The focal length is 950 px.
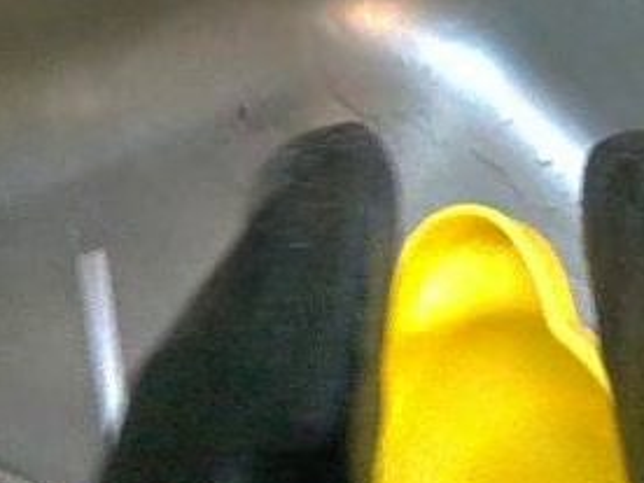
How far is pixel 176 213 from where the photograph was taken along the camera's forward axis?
0.990ft

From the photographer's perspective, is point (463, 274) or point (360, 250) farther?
point (463, 274)

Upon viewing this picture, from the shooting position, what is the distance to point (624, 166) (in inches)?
3.36

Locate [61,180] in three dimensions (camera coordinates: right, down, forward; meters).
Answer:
(-0.079, -0.020, 0.295)

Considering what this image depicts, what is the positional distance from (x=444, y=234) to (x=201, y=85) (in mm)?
130

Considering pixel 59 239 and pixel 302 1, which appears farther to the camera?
pixel 302 1

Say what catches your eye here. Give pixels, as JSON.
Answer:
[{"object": "yellow bowl", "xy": [498, 381]}]

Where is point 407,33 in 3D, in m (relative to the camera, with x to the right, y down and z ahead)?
(0.031, -0.076, 0.333)

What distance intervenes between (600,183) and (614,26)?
0.223 m

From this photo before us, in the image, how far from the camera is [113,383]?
266 mm

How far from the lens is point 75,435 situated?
0.847ft

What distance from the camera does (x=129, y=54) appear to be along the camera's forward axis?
30.6 cm

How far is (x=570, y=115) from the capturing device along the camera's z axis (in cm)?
32.1

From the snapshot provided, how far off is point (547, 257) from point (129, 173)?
147mm

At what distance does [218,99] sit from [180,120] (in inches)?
0.61

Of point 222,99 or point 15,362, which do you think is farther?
point 222,99

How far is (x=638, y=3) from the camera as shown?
283 millimetres

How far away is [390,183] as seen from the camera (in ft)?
0.300
